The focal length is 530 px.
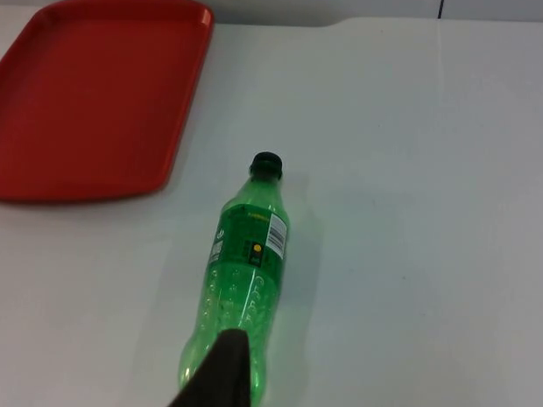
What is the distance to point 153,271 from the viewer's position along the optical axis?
0.475 m

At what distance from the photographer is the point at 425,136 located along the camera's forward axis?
1.878 ft

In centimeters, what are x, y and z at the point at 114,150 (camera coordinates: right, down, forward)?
(-16.9, -5.8, 58.0)

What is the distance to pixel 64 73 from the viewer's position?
0.681m

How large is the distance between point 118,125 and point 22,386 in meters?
0.303

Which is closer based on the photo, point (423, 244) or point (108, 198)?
point (423, 244)

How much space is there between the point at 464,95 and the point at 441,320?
297mm

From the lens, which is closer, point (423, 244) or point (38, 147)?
point (423, 244)

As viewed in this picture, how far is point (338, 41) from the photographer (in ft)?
2.300

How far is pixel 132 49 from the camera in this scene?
709 millimetres

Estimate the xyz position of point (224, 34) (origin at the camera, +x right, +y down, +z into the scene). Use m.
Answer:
(-0.063, -0.227, 0.727)

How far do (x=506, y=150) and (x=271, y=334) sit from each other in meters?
0.314

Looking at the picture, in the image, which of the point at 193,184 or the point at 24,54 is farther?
the point at 24,54

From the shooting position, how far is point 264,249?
414 millimetres

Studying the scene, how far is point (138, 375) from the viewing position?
16.17 inches

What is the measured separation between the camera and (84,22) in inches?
29.92

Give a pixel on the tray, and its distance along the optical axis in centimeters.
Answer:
[89,99], 64.2 centimeters

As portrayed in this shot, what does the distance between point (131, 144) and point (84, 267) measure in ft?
0.525
